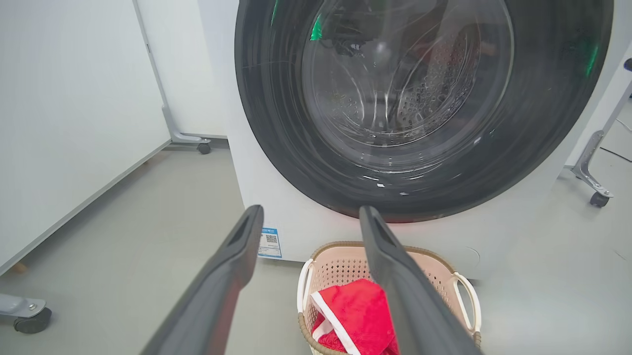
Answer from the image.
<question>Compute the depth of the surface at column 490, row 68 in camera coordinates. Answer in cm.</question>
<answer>Approximately 32.8 cm.</answer>
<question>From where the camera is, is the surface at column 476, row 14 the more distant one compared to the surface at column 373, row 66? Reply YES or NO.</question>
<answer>NO.</answer>
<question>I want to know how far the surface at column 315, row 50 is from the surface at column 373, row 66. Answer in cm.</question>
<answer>Approximately 9.2 cm.</answer>
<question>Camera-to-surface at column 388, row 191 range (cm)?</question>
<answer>Approximately 41.8 cm.</answer>
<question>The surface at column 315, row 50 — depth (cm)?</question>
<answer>Approximately 36.0 cm.</answer>
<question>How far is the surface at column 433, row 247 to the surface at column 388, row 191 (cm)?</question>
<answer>Approximately 19.9 cm.</answer>
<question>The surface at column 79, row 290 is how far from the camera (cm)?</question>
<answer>Approximately 55.8 cm.</answer>
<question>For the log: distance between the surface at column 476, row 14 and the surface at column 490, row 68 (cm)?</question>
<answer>Approximately 7.6 cm.</answer>
